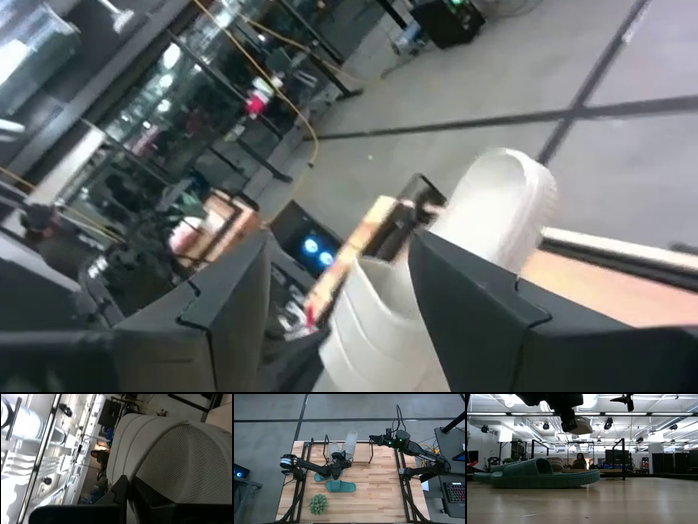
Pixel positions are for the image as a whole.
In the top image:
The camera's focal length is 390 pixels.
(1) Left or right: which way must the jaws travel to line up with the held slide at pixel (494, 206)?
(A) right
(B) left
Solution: A
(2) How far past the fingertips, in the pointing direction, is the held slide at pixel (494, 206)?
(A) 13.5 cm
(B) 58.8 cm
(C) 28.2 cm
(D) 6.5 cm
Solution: A
